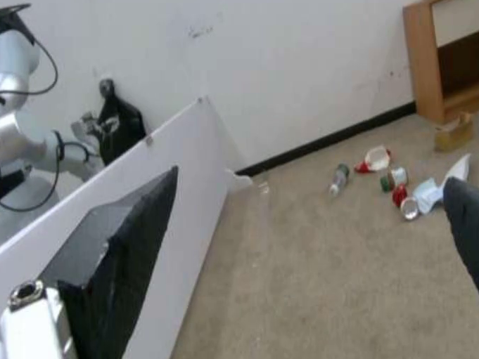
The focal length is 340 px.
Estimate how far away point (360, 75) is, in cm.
187.5
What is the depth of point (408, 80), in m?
1.886
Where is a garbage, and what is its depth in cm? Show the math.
Position in the image: (376, 161)
Endpoints: (355, 166), (390, 154)
Span in the image = √((390 - 355)² + (166 - 154)²) = 37 px
Actual span ≈ 15.4 cm
Distance from the camera = focal length × actual span / span in the image = 340 × 15.4 / 37 = 141.5 cm
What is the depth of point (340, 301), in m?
0.891
